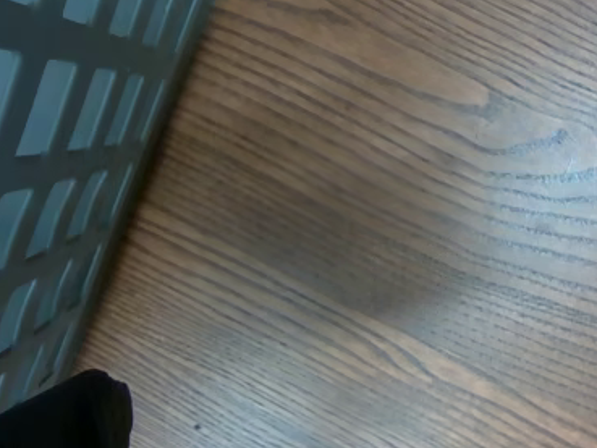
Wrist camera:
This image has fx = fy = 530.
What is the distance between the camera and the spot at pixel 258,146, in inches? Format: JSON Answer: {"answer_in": 10.1}
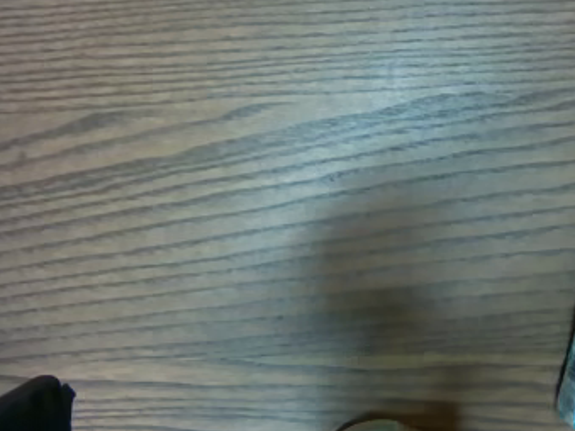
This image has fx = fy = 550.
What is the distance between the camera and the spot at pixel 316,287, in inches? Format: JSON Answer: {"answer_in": 10.1}
